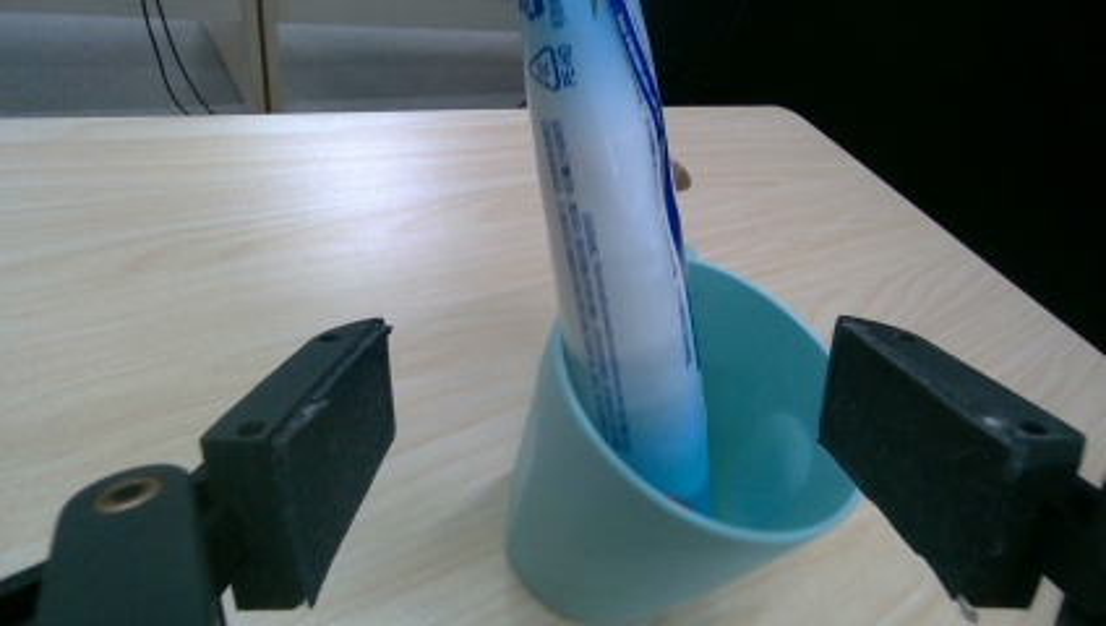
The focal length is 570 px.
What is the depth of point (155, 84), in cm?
130.1
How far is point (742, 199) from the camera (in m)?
0.42
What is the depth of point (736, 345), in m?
0.18
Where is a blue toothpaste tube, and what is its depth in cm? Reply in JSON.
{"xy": [593, 97], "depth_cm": 10.8}
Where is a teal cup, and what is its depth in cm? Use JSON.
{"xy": [616, 554], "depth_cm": 14.0}
